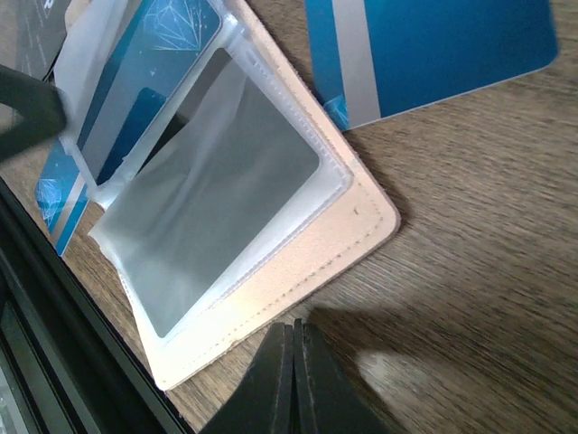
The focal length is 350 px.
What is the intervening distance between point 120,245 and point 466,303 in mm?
126

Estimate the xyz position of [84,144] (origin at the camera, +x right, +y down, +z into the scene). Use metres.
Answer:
(-0.093, -0.033, 0.159)

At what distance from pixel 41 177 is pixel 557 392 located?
0.246 meters

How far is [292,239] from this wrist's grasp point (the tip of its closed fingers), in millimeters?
28

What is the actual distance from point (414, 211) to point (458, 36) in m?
0.040

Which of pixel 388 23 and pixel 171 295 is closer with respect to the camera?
pixel 388 23

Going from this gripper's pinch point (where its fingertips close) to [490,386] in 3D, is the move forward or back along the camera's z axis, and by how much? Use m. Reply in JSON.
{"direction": "back", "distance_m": 0.022}

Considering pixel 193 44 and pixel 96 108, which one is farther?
pixel 96 108

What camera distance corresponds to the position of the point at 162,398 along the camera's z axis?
5.79 inches

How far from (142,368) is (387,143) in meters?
0.144

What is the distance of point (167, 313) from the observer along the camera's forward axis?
5.02 inches

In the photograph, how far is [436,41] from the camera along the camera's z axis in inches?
3.20

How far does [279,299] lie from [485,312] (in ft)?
0.171

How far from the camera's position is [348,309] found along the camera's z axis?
0.302 feet

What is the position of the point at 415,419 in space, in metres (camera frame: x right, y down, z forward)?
(0.030, 0.047, 0.081)

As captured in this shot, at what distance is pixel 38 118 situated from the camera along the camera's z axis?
0.114m

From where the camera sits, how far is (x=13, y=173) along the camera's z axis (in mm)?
232

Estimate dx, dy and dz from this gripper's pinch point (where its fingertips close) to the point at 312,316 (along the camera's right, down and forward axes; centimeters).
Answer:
(0.6, -0.7, 0.3)

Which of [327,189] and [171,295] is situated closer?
[327,189]

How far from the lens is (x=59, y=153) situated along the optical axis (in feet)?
0.627

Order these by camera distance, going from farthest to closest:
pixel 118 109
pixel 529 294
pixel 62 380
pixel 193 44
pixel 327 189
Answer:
pixel 62 380, pixel 118 109, pixel 193 44, pixel 327 189, pixel 529 294

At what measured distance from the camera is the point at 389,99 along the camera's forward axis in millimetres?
87

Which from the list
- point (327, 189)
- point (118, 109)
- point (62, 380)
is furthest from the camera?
point (62, 380)

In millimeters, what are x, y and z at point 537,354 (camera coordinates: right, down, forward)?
(49, 27, 68)

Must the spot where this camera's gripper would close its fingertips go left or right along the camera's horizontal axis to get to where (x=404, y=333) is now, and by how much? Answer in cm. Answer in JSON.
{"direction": "right", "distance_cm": 2.6}

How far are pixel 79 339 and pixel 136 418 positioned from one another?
62 millimetres

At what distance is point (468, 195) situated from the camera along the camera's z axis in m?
0.077
